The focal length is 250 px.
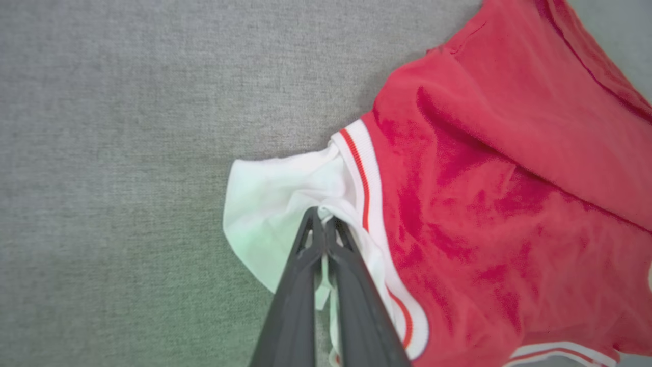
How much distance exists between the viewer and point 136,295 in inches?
4.18

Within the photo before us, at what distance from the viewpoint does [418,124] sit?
125mm

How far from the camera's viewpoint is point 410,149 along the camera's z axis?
0.129 meters

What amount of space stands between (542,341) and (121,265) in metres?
0.243

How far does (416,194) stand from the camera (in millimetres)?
131

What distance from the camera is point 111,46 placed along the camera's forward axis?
0.114 meters

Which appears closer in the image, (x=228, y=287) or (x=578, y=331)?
(x=228, y=287)

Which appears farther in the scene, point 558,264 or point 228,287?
point 558,264

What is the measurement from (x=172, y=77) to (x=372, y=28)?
11.1cm

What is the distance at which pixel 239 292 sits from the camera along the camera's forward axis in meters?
0.115

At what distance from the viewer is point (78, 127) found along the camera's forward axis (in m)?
0.107

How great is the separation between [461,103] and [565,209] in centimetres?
11.1

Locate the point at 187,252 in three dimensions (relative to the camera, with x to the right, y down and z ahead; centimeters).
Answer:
(-6.2, 3.5, 11.1)

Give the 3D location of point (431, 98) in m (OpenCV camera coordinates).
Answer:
(0.053, -0.039, 0.123)

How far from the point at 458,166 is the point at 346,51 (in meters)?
0.091

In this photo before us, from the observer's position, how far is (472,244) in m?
0.139

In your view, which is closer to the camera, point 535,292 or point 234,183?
point 234,183

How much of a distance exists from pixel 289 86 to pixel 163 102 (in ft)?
0.198

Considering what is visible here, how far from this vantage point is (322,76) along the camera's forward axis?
133 millimetres

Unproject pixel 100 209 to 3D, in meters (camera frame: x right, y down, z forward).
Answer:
(-0.098, 0.015, 0.106)
